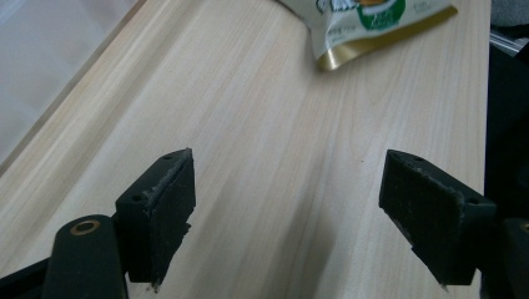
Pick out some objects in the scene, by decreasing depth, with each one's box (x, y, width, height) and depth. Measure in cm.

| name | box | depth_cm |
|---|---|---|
| green and gold snack bag | [279, 0, 178, 71] | 15.2 |
| translucent white plastic bin | [0, 0, 137, 164] | 10.9 |

